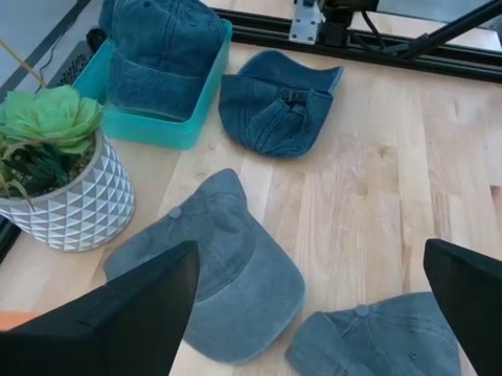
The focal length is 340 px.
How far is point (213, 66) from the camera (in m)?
0.530
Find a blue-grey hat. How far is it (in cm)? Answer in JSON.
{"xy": [167, 32], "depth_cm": 49.1}
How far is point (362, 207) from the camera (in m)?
0.481
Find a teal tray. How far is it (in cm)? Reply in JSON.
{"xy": [138, 126], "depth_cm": 47.7}
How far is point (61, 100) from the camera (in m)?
0.345
